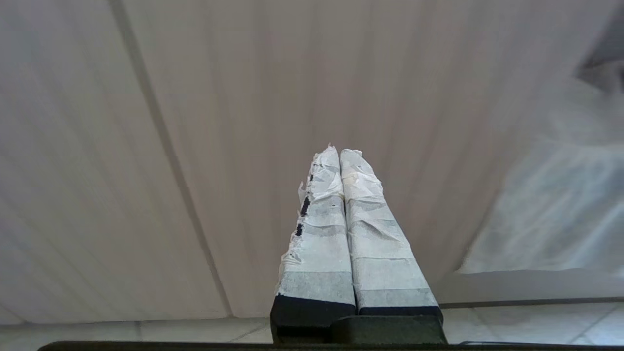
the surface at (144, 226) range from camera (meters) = 0.44
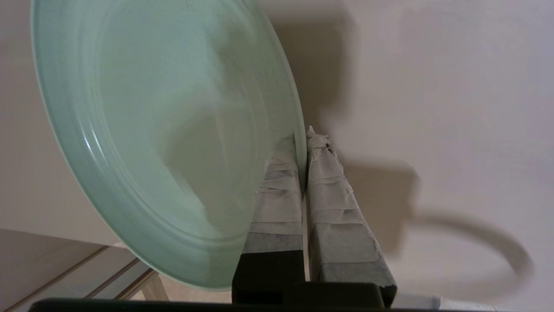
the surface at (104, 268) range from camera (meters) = 1.71
